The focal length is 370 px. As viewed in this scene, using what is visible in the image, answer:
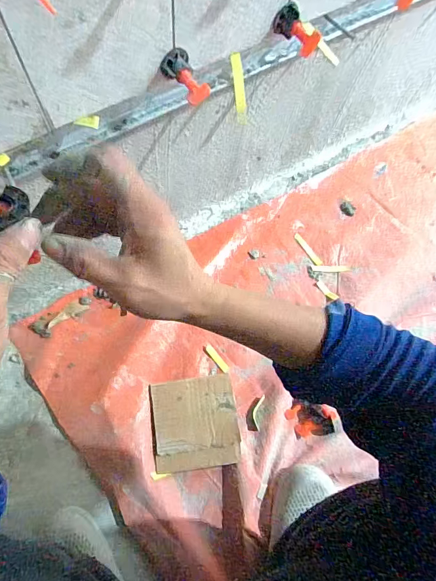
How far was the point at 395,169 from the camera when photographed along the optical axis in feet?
2.97

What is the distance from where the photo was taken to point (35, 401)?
0.64m

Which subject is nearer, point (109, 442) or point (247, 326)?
point (247, 326)

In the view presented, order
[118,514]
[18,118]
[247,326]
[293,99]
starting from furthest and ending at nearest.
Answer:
[293,99] → [118,514] → [18,118] → [247,326]

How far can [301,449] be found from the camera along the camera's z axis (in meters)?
0.66

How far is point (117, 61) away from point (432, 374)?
40.2 cm

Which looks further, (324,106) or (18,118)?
(324,106)

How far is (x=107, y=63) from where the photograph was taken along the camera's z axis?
36.7cm

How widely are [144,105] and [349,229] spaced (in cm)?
52.8

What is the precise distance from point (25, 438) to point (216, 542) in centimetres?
36.7

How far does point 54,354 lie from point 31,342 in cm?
4.9

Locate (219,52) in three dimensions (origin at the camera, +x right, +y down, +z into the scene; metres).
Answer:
(0.001, -0.272, 0.438)

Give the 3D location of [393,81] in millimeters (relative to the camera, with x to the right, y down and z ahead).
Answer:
(361, -430, 802)

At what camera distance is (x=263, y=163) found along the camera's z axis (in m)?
0.76

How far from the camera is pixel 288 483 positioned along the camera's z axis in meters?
0.60

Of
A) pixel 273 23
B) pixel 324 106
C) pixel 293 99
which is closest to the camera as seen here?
pixel 273 23

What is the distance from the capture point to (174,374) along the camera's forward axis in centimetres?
66.9

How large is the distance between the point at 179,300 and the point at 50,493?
21.44 inches

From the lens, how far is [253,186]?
2.660ft

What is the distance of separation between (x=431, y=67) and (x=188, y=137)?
2.086 ft

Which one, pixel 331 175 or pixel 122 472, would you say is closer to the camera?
pixel 122 472

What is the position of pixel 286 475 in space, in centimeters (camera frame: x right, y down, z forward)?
(11.5, 31.3, 61.3)

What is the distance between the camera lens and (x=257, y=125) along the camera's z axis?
2.105 feet
